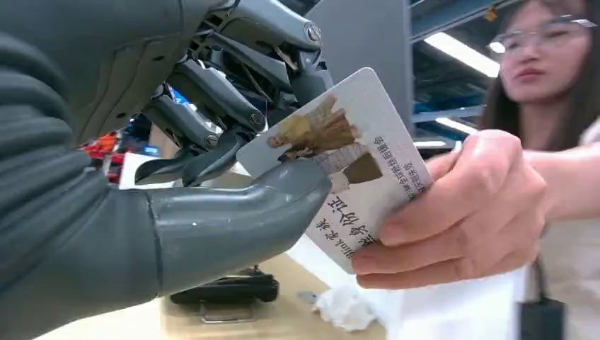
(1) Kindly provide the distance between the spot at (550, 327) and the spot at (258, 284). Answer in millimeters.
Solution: 440 mm
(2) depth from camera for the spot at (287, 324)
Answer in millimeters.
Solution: 530 mm
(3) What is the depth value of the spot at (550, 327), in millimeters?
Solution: 251 mm
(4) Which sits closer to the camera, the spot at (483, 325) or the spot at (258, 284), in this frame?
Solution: The spot at (483, 325)
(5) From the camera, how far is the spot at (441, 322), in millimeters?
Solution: 336 mm
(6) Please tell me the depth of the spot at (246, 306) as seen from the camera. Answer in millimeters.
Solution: 570 mm
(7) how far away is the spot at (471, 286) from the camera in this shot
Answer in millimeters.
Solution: 335 mm
